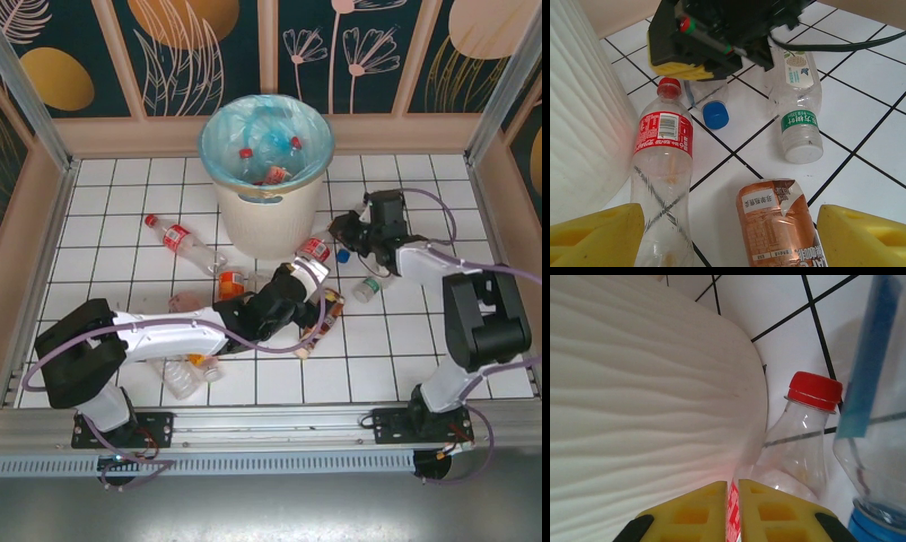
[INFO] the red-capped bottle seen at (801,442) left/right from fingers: Right 54 millimetres
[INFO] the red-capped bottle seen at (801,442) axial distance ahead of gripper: 72 millimetres
